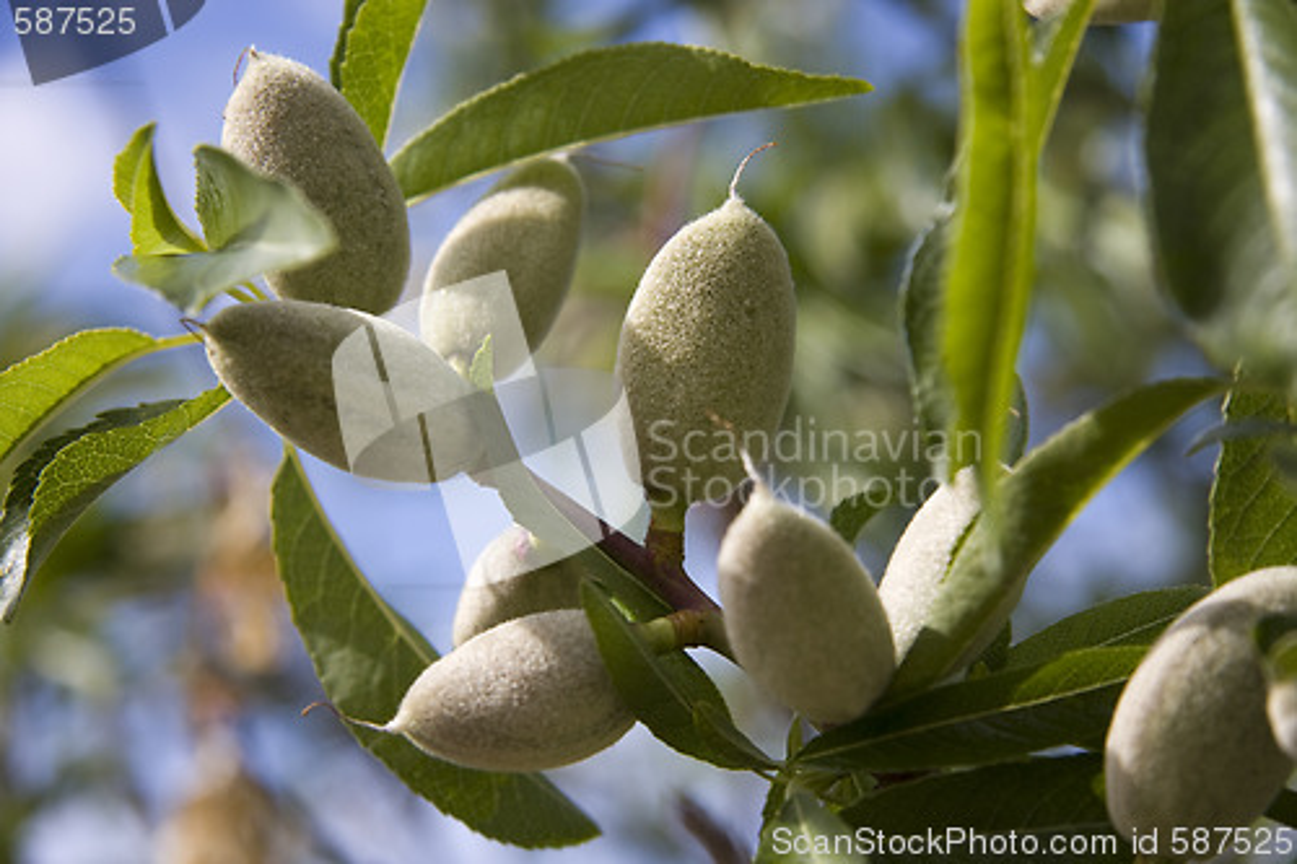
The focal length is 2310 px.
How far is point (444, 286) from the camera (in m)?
0.269
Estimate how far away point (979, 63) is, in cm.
20.2
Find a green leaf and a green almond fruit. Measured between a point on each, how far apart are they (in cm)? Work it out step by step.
Green leaf: at (600, 105), depth ≈ 27.5 cm
Green almond fruit: at (706, 354), depth ≈ 24.1 cm
Gap in the image plane ≈ 3.3 cm
Depth gap = 27.5 − 24.1 = 3.4 cm
Straight-line distance = √(gap in the image plane² + depth gap²) = √(3.3² + 3.4²) = 4.7 cm
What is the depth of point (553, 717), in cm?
22.6
